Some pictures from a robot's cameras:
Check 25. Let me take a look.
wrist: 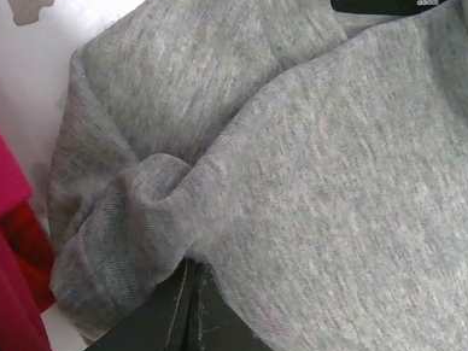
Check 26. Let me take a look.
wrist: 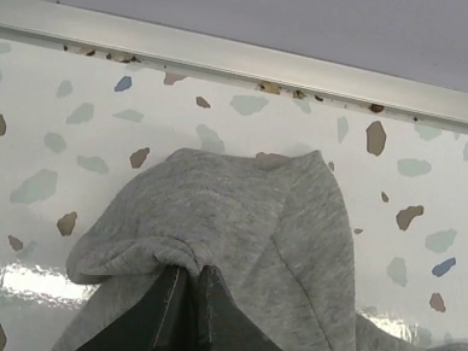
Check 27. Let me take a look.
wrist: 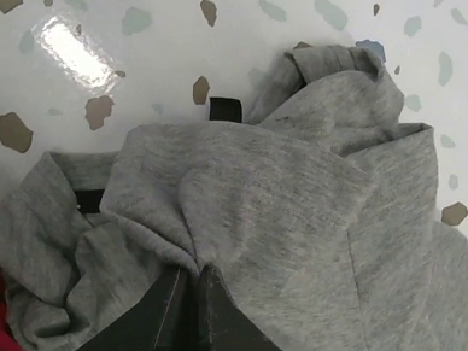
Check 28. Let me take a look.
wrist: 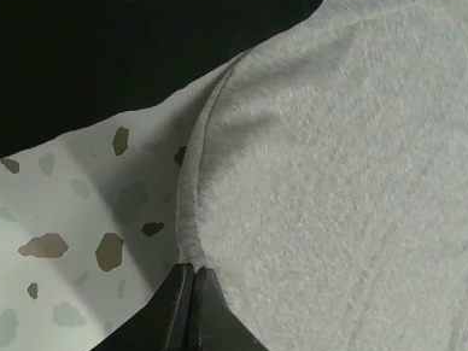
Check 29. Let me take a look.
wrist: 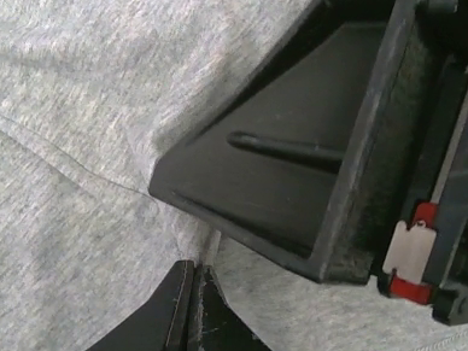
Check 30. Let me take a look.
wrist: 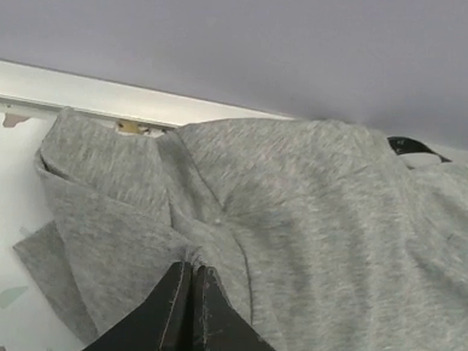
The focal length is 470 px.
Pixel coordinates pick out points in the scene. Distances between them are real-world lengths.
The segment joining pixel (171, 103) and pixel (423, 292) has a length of 18.9 cm.
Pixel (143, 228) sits 19.0 cm from the camera.
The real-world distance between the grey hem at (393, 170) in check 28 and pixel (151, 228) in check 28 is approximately 22.2 cm.
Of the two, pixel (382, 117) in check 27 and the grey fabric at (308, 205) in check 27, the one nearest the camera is the grey fabric at (308, 205) in check 27.
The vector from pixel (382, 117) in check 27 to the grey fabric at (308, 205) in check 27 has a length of 7.3 cm.
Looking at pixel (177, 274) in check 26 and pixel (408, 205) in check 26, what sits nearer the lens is pixel (177, 274) in check 26.
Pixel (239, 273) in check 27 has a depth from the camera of 17.6 cm.
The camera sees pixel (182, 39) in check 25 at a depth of 13.5 cm.
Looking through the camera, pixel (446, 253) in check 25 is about 15.9 cm away.
